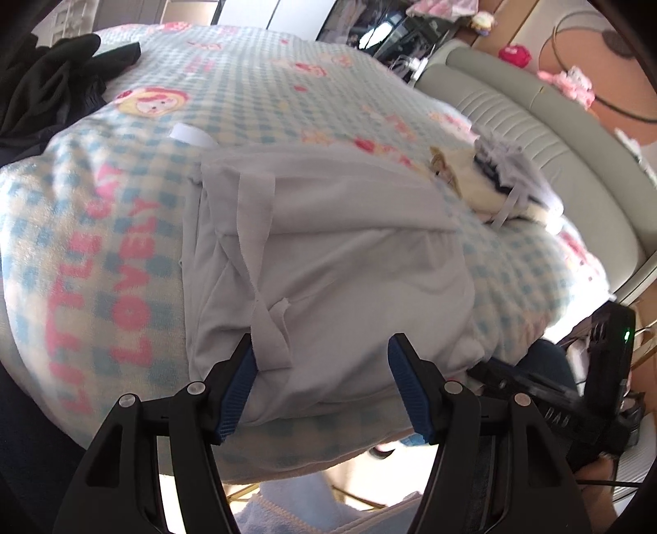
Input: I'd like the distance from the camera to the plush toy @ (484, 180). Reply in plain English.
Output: 0.345 m from the camera.
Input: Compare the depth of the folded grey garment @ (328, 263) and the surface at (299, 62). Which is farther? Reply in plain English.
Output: The surface at (299, 62), it's more distant.
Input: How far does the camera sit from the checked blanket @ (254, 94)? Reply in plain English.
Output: Its depth is about 0.330 m.
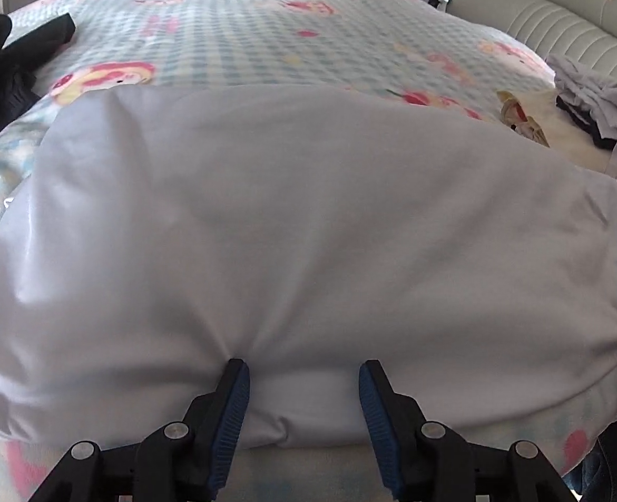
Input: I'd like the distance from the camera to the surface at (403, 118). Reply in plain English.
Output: 0.161 m from the camera.
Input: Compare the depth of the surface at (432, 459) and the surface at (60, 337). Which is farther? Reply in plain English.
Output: The surface at (60, 337), it's more distant.
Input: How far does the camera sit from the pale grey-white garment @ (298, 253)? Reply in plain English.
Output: Its depth is about 0.123 m.
